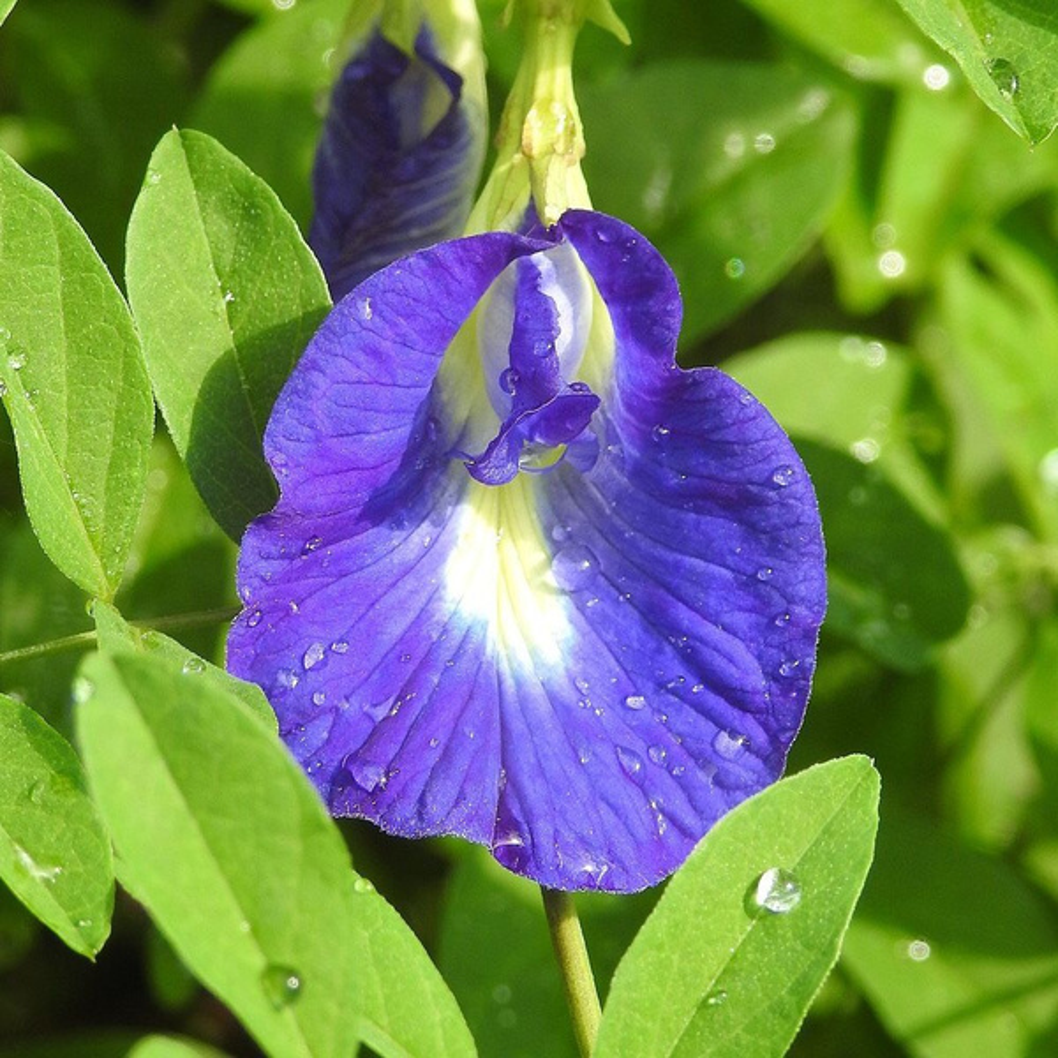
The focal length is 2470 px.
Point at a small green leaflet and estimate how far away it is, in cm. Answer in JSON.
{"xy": [219, 314], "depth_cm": 17.5}
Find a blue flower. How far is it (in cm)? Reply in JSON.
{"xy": [529, 559], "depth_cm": 18.3}
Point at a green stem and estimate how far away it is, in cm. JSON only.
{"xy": [573, 968], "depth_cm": 16.7}
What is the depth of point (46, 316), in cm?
16.7
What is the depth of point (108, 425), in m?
0.169
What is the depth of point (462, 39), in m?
0.198
